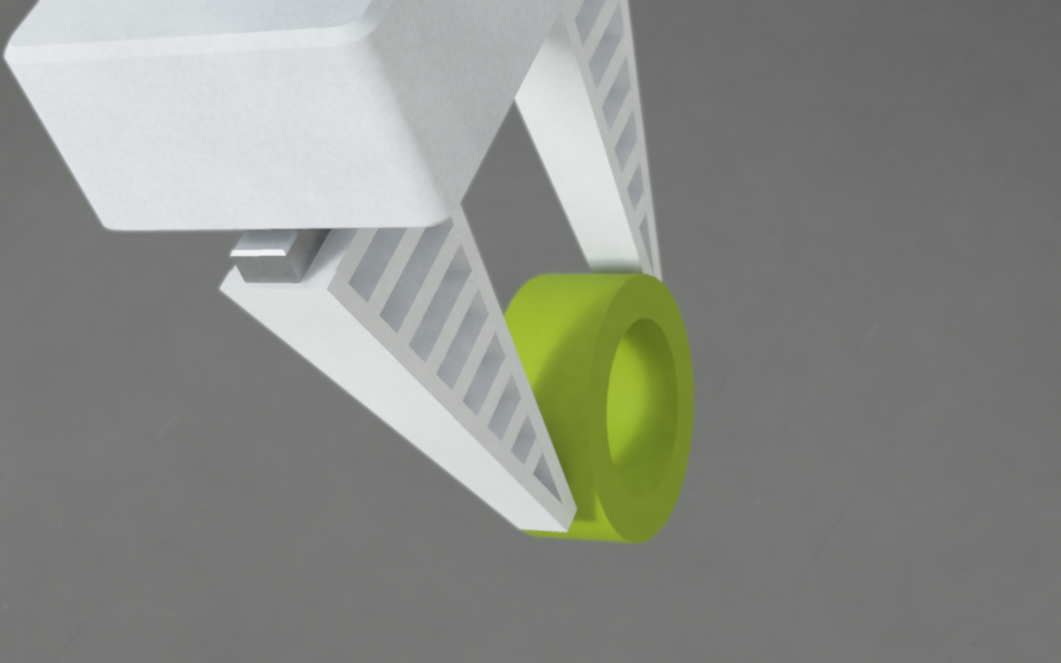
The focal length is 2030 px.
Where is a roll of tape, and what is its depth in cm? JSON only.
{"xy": [641, 395], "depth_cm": 37.6}
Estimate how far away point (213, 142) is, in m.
0.258
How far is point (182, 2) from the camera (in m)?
0.254
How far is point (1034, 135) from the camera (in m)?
0.687
